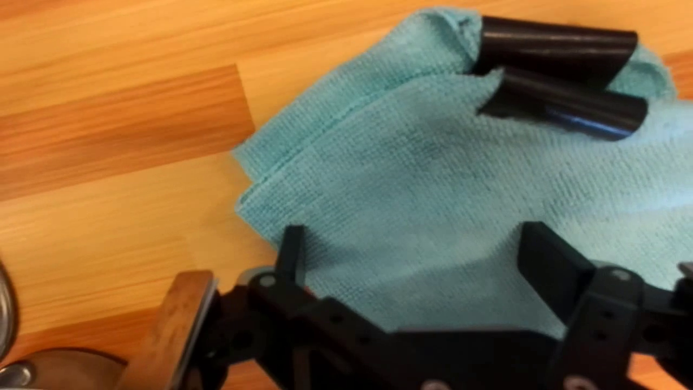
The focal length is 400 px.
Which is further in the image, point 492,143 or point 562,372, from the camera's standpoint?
point 492,143

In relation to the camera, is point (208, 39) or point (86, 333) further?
point (86, 333)

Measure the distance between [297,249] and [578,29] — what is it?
116mm

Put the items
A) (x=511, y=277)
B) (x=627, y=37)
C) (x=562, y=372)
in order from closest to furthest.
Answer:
1. (x=562, y=372)
2. (x=627, y=37)
3. (x=511, y=277)

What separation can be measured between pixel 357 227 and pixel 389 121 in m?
0.043

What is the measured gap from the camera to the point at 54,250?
167 mm

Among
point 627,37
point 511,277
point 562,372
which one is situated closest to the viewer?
point 562,372

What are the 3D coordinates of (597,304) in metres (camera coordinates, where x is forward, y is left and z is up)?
(0.094, -0.060, -0.026)

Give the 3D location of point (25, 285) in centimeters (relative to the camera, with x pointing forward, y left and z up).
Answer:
(17.1, 13.8, -3.9)

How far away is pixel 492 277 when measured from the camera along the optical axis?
161mm

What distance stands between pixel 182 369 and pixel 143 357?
10 millimetres

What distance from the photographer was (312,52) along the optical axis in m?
0.144

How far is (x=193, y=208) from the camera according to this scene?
0.532 feet

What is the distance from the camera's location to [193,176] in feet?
0.518

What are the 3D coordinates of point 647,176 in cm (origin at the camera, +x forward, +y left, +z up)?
(14.4, -10.9, 0.7)

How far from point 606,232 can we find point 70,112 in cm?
20.9

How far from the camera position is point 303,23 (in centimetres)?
14.1

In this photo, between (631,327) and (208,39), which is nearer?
(631,327)

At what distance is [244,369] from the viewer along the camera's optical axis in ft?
0.604

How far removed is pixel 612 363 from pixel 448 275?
0.087 m

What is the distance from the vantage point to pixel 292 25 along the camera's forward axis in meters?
0.141

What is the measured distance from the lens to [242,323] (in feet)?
0.364

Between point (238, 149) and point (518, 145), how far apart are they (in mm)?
103
